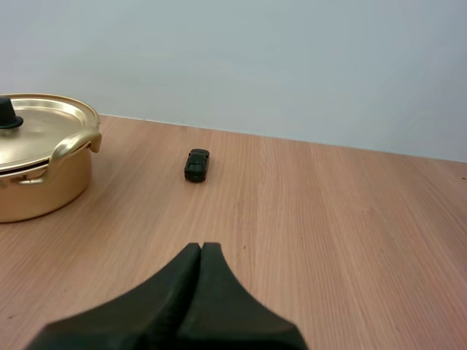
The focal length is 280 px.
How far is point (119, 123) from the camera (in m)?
0.470
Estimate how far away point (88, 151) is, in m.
0.306
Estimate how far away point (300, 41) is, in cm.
39.8
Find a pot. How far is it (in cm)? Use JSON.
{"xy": [49, 131], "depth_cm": 28.6}
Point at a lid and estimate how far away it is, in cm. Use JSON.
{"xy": [39, 120], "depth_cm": 29.9}
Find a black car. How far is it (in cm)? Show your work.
Location: (197, 165)
Opposite edges: (186, 162), (207, 167)
Apparent size = √((207 − 186)² + (167 − 162)²) = 22 px
Real size ≈ 2.8 cm
Depth = focal length × real size / apparent size = 280 × 2.8 / 22 = 35.6 cm
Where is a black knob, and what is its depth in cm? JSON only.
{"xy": [10, 120], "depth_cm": 27.6}
